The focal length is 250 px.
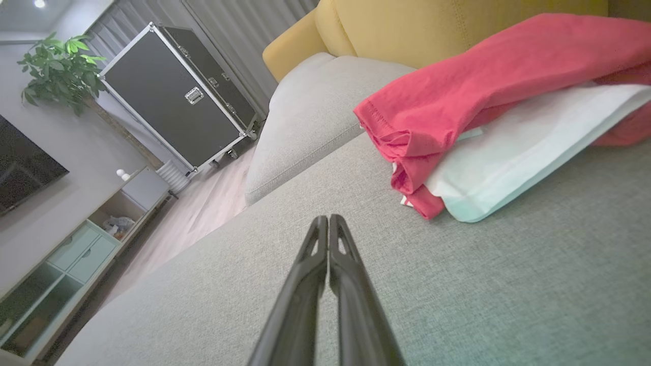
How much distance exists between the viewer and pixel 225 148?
260.6cm

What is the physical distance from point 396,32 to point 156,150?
358.2 centimetres

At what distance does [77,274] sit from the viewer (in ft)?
5.526

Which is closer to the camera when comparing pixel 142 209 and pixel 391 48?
pixel 391 48

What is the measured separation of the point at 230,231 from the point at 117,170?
9.992 feet

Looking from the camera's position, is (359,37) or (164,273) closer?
(164,273)

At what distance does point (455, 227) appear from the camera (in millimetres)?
174

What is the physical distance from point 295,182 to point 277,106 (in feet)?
3.039

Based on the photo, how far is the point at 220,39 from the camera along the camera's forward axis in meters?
3.013

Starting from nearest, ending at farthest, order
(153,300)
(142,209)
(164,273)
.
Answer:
(153,300) → (164,273) → (142,209)

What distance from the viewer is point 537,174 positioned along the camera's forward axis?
0.148 metres

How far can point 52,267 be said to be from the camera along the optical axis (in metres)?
1.578

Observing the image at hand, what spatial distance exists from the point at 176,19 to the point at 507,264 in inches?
156.20

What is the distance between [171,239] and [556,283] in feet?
7.302

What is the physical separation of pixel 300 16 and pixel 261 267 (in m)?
3.564

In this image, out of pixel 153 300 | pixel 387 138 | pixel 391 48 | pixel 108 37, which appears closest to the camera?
pixel 387 138

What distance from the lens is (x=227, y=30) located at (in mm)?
2965

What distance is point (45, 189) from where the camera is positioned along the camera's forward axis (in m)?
2.023

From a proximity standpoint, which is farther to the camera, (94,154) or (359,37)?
(94,154)

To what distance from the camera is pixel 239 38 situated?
3022mm

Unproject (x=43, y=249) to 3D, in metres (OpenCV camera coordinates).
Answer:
(-2.165, 0.356, 1.820)

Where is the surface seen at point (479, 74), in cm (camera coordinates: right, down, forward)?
(11.8, -9.8, 18.8)

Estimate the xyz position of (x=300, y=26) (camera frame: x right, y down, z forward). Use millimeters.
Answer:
(-239, -1664, 2333)
